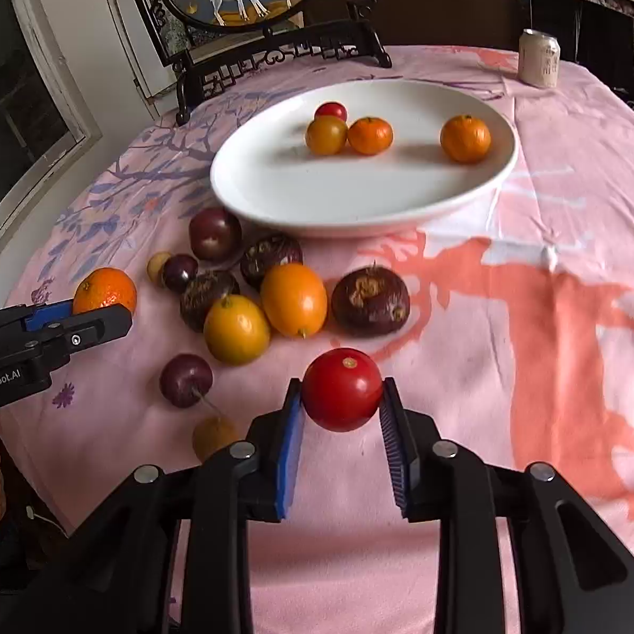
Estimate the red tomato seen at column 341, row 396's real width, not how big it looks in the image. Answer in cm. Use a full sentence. The red tomato seen at column 341, row 396 has a width of 2.9 centimetres.
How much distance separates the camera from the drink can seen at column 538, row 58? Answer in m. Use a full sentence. The distance from the camera to the drink can seen at column 538, row 58 is 0.301 metres.
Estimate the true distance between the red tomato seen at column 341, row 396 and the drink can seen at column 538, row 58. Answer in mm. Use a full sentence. Taking depth into account, the red tomato seen at column 341, row 396 and the drink can seen at column 538, row 58 are 513 millimetres apart.
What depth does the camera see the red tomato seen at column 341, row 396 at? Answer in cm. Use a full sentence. Measured from the camera, the red tomato seen at column 341, row 396 is 10.6 centimetres away.
